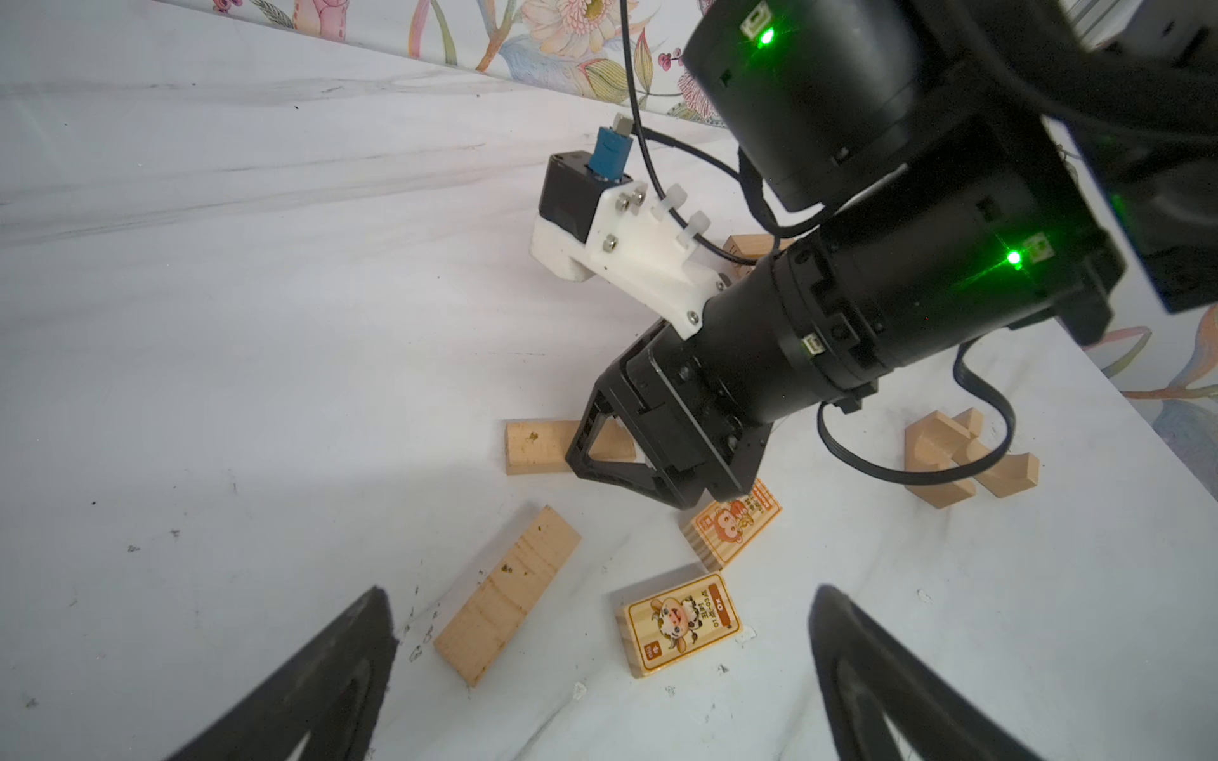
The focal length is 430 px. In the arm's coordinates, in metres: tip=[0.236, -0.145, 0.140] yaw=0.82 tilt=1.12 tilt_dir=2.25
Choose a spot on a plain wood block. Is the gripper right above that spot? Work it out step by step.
Plain wood block: pixel (488, 619)
Where the gripper would land: (517, 662)
Error right in the image ≈ -0.016 m
Error up in the image ≈ 0.014 m
Image right, in the arm's axes = (cos(yaw), sin(yaw)) = (cos(0.82), sin(0.82)) = (0.682, 0.731)
Image up, in the arm's axes = (-sin(yaw), cos(yaw)) = (-0.731, 0.682)
Move = error right * image right + error up * image up = -0.016 * (0.682, 0.731) + 0.014 * (-0.731, 0.682) = (-0.021, -0.002) m
New position = tip + move = (0.236, -0.145) + (-0.021, -0.002) = (0.215, -0.147) m
Distance to move = sqrt((-0.021)^2 + (-0.002)^2) = 0.021 m
Lined up (within 0.02 m)? 0.021 >= 0.02, so no
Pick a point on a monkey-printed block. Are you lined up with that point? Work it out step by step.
Monkey-printed block: pixel (670, 624)
Where the gripper would land: (517, 662)
Error right in the image ≈ 0.071 m
Error up in the image ≈ 0.015 m
Image right, in the arm's axes = (cos(yaw), sin(yaw)) = (cos(0.82), sin(0.82)) = (0.682, 0.731)
Image up, in the arm's axes = (-sin(yaw), cos(yaw)) = (-0.731, 0.682)
Move = error right * image right + error up * image up = 0.071 * (0.682, 0.731) + 0.015 * (-0.731, 0.682) = (0.037, 0.062) m
New position = tip + move = (0.236, -0.145) + (0.037, 0.062) = (0.273, -0.083) m
Distance to move = sqrt(0.037^2 + 0.062^2) = 0.072 m
Lined up (within 0.02 m)? 0.072 >= 0.02, so no
